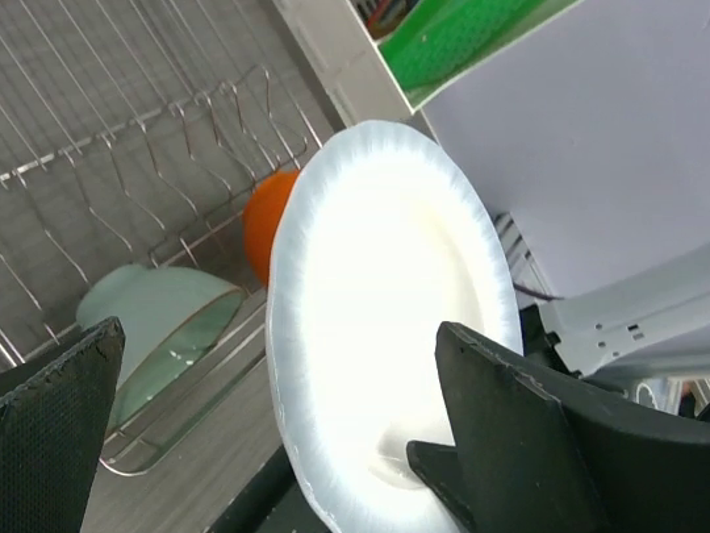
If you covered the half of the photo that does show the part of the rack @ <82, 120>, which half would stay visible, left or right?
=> right
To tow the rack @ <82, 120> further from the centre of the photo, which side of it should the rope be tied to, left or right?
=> left
